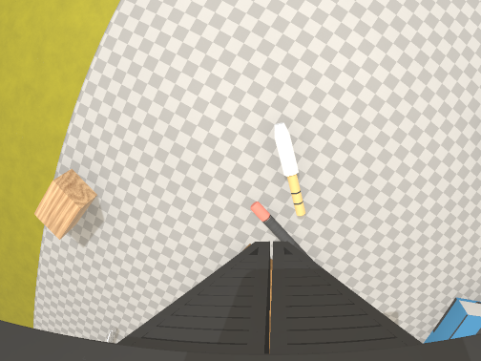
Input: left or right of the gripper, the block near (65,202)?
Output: left
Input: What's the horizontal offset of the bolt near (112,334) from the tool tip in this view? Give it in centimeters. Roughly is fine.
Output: left by 16 centimeters
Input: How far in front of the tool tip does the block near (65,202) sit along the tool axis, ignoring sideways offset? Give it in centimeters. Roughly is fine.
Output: 9 centimeters
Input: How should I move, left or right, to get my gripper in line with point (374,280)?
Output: right
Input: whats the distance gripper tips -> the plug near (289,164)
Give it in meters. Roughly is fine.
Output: 0.11 meters
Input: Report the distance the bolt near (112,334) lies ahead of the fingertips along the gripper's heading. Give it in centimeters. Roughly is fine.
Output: 11 centimeters
